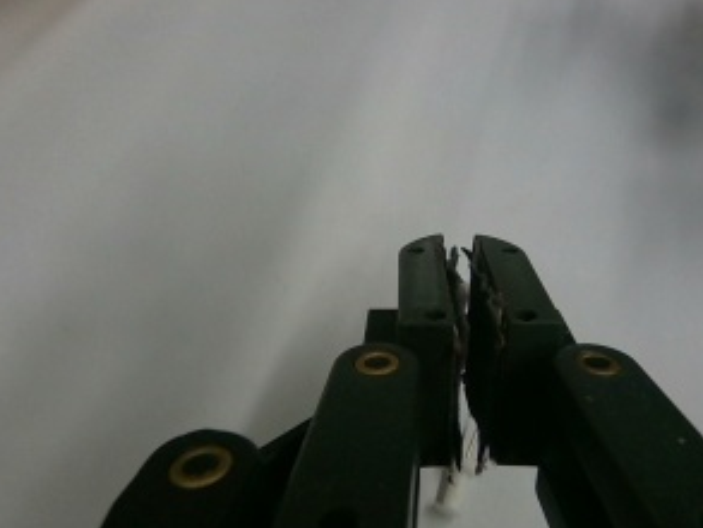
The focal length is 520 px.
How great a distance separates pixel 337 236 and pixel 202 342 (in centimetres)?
4.7

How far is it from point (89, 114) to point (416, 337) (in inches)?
5.40

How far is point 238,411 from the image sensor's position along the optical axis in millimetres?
129

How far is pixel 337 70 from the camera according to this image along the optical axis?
188 mm

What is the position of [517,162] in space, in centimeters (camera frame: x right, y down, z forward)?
(5.8, -3.6, 17.7)

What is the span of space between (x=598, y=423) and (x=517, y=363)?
19mm

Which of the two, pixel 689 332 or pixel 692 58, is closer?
pixel 689 332

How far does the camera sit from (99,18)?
0.613 feet

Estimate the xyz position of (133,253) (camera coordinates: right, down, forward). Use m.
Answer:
(-0.058, -0.003, 0.146)

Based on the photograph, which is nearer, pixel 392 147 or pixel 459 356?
pixel 459 356

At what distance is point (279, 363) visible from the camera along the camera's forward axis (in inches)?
5.34

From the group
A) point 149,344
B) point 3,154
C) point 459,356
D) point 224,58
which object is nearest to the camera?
point 459,356

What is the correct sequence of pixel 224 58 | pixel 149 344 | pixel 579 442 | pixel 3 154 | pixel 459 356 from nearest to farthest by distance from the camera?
pixel 579 442
pixel 459 356
pixel 149 344
pixel 3 154
pixel 224 58

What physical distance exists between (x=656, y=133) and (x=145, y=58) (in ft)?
0.616

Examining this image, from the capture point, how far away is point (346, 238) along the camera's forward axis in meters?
0.155

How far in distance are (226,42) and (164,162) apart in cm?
5.6

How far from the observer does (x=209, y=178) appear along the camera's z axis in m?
0.160

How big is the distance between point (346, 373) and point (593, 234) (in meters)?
0.127

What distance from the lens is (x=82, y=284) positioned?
141 millimetres

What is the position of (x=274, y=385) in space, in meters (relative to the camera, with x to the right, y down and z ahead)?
(-0.019, 0.030, 0.133)

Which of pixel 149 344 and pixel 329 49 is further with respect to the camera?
pixel 329 49

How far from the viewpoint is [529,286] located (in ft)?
0.281

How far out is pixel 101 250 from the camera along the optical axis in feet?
0.478
